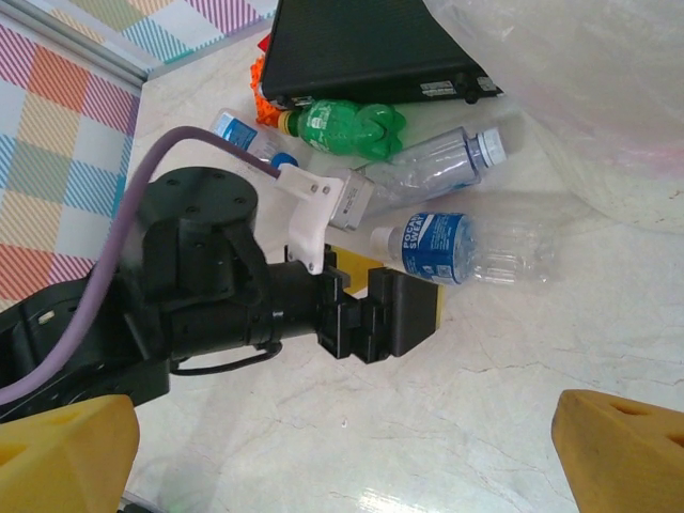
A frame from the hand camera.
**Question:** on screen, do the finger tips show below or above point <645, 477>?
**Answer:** Above

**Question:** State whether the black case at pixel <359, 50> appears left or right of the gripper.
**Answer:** Right

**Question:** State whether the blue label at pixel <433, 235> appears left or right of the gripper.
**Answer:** Right

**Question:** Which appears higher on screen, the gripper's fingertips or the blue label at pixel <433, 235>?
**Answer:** The blue label at pixel <433, 235>

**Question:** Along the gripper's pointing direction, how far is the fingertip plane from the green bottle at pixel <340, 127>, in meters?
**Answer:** 0.393 m

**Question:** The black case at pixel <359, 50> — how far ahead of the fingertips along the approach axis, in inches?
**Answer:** 16.6 in

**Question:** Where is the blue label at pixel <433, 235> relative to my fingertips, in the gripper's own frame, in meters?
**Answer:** Right 0.079 m, then down 0.069 m, then forward 0.263 m

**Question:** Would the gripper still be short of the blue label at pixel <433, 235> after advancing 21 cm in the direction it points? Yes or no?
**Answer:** Yes

